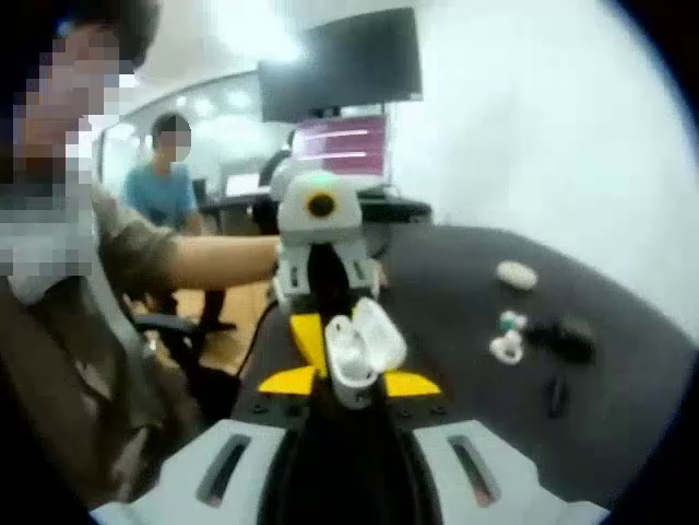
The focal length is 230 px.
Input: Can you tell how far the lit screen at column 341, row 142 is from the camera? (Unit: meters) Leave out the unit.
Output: 0.697
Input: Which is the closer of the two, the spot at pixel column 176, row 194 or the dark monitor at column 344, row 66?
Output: dark monitor at column 344, row 66
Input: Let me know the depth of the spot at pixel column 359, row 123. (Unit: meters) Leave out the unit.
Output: 0.660
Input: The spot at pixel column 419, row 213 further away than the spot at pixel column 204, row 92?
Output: No
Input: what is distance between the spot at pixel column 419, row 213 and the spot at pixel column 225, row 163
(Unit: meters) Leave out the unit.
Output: 2.220
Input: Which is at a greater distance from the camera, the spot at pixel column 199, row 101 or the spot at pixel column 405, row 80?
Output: spot at pixel column 199, row 101
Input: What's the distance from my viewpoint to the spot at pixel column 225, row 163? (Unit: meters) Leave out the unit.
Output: 2.212
